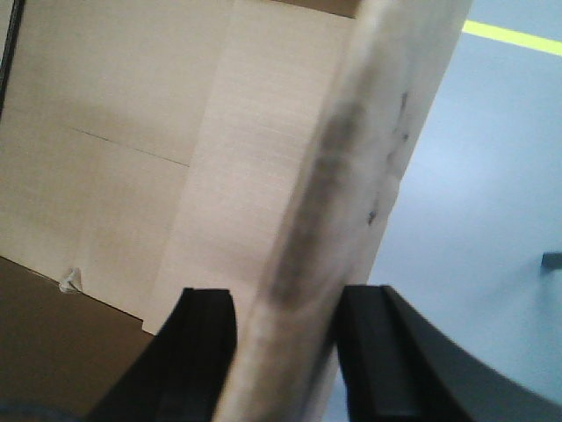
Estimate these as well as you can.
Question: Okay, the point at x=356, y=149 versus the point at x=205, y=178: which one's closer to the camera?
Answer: the point at x=356, y=149

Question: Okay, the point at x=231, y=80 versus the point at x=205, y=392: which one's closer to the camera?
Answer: the point at x=205, y=392

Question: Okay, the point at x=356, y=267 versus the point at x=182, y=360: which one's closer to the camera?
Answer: the point at x=182, y=360

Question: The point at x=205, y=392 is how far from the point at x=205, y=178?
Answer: roughly 27.1 cm

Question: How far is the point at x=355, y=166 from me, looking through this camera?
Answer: roughly 8.7 cm

